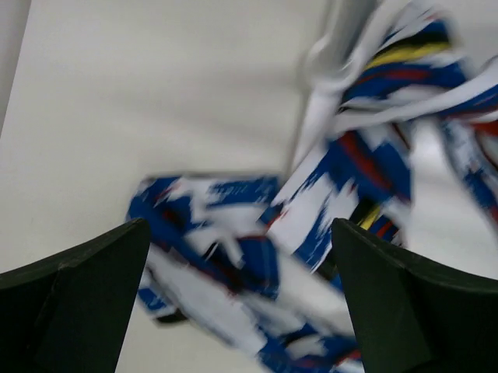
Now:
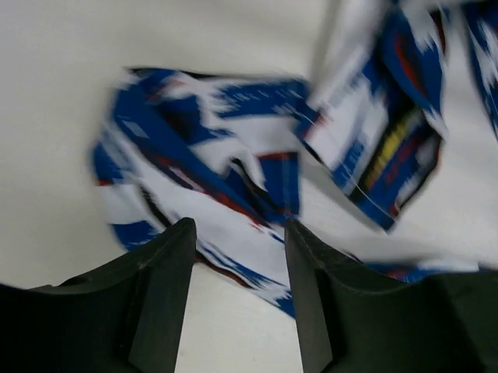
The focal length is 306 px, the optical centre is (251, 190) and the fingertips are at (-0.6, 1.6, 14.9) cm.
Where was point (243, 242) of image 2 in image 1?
[221, 307]
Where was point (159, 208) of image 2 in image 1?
[159, 279]
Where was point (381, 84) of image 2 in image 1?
[341, 179]
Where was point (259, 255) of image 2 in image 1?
[234, 319]
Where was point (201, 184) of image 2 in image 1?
[190, 261]
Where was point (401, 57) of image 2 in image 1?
[355, 160]
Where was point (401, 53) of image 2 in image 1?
[354, 156]
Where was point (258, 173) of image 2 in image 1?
[237, 253]
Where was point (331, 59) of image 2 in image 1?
[297, 161]
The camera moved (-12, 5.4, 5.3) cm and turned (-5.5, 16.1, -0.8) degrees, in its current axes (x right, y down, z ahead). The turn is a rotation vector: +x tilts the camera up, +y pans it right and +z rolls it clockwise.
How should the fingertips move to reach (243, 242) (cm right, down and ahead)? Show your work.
Same point in image 1: (221, 307)
Lens distortion: small
Corrected for the turn = (221, 307) rotated by (5.5, -16.1, 0.8) degrees = (130, 280)
Shift in x = 130 - 243 = -113 px
Pixels from centre = 130 - 251 = -121 px
Depth = (focal length * move right - pixels from centre * move ahead) / shift = (306 * (-12) - (-121) * 5.3) / (-113) = (-3672 - (-641.3)) / (-113) = -3030.7 / (-113) = 26.8 cm
Right of the camera = (x - centre x) * depth / focal length = (243 - 251) * 26.8 / 306 = -0.7 cm
Down from the camera = (y - centre y) * depth / focal length = (242 - 190) * 26.8 / 306 = 4.6 cm
Offset = (right, down, depth) - fingertips = (-0.7, 4.6, 26.8) - (-0.6, 1.6, 14.9) = (-0.1, 3.0, 11.9) cm
Would the fingertips close on that exact spot? no
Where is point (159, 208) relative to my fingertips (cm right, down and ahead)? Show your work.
Same point in image 1: (159, 279)
Lens distortion: small
Corrected for the turn = (159, 279) rotated by (5.5, -16.1, 0.8) degrees = (56, 256)
Shift in x = 56 - 159 = -103 px
Pixels from centre = 56 - 251 = -195 px
Depth = (focal length * move right - pixels from centre * move ahead) / shift = (306 * (-12) - (-195) * 5.3) / (-103) = (-3672 - (-1033.5)) / (-103) = -2638.5 / (-103) = 25.6 cm
Right of the camera = (x - centre x) * depth / focal length = (159 - 251) * 25.6 / 306 = -7.7 cm
Down from the camera = (y - centre y) * depth / focal length = (208 - 190) * 25.6 / 306 = 1.5 cm
Offset = (right, down, depth) - fingertips = (-7.7, 1.5, 25.6) - (-0.6, 1.6, 14.9) = (-7.1, -0.1, 10.7) cm
Would the fingertips close on that exact spot? no
